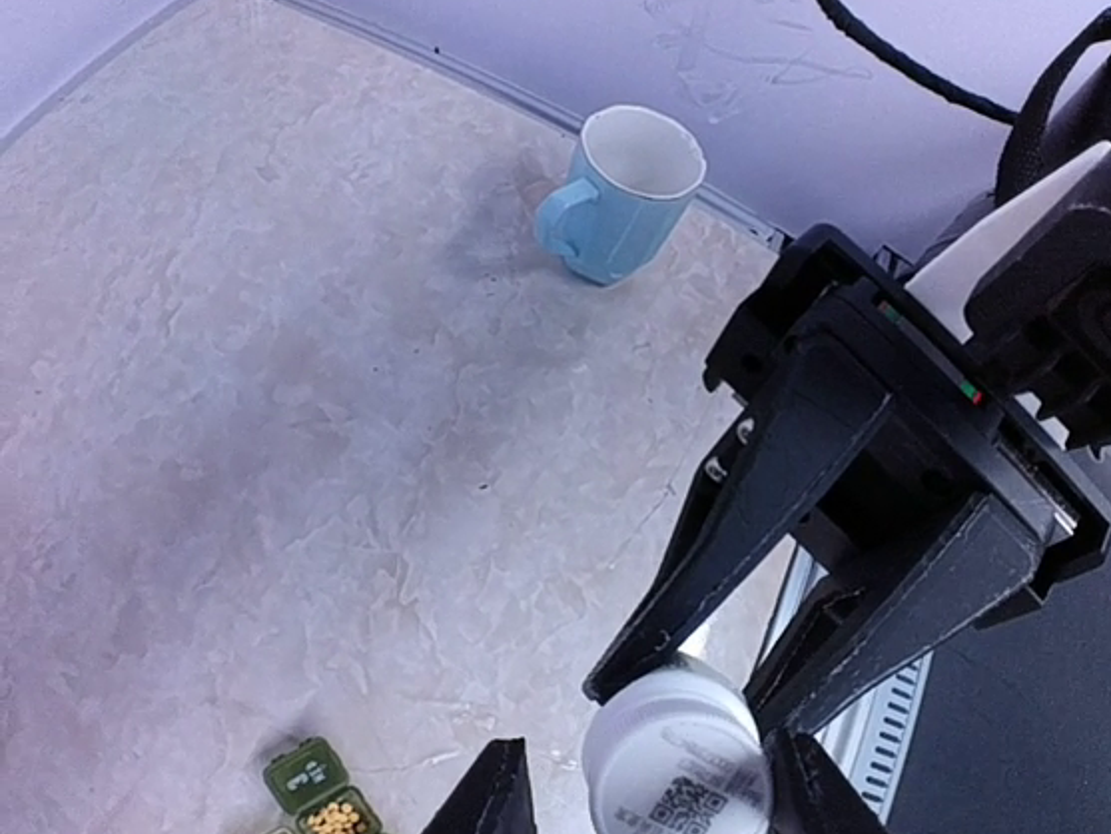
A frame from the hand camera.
Q1. Of the white pill bottle at (x=671, y=755) and the pale blue mug, which one is farther from the camera?
[a] the pale blue mug [b] the white pill bottle
A1. [a] the pale blue mug

Q2. For a 3.9 centimetres opening, is the pale blue mug narrow enough?
[a] Yes [b] No
A2. [b] No

Q3. In the actual world, the pale blue mug at (x=635, y=148) is how far from the white pill bottle at (x=671, y=755)?
[a] 19 centimetres [b] 196 centimetres [c] 91 centimetres [d] 42 centimetres
A3. [d] 42 centimetres

